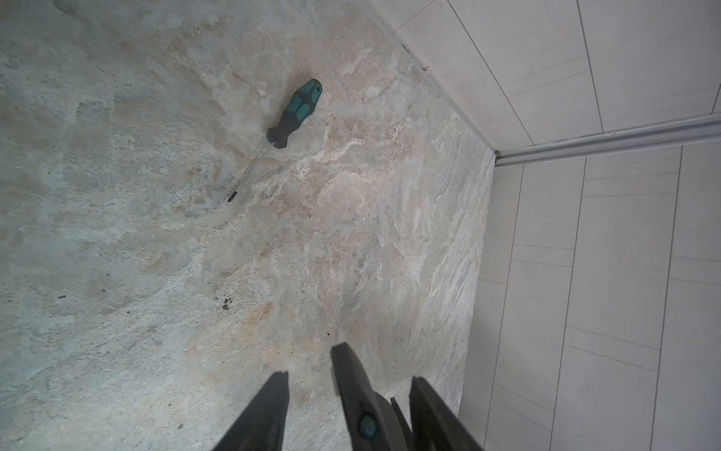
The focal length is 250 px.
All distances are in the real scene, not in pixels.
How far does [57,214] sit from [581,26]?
0.619m

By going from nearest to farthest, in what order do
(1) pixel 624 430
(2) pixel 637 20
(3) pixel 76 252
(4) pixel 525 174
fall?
(3) pixel 76 252 → (2) pixel 637 20 → (1) pixel 624 430 → (4) pixel 525 174

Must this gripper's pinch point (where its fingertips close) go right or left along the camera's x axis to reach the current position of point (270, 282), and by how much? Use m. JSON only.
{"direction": "left", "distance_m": 0.087}

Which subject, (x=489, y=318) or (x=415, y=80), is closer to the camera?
(x=415, y=80)

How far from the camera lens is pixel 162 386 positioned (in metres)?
0.227

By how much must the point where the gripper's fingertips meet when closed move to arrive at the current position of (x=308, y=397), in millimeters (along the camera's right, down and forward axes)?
(-51, 142, 237)

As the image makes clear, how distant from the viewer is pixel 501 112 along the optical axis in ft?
1.803

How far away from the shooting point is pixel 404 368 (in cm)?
46.4

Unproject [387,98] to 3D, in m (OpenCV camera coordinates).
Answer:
(0.060, -0.204, 0.388)

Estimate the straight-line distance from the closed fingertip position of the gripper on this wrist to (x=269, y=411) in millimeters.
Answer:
32

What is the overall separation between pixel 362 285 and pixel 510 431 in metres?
0.557

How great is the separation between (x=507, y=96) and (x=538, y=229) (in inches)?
12.36

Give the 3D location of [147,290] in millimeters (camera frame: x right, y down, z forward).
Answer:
(-172, 40, 216)

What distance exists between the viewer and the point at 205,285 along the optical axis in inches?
9.63

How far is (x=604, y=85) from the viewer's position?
17.08 inches

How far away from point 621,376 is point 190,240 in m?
0.761

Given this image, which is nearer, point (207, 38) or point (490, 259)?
point (207, 38)

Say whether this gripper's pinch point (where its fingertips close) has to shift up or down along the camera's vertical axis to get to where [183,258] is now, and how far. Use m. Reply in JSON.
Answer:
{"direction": "up", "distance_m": 0.036}

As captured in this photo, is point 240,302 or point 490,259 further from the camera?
point 490,259

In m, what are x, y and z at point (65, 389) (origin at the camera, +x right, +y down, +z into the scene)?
(-0.212, 0.105, 0.188)

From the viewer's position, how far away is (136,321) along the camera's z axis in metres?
0.212

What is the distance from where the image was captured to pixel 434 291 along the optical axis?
0.513 metres

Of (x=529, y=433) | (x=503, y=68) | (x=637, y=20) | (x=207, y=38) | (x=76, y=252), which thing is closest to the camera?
(x=76, y=252)

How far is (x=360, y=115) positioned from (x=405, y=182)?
13.2cm

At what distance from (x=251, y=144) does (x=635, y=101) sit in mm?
658

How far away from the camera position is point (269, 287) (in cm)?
28.6

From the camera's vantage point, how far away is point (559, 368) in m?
0.554
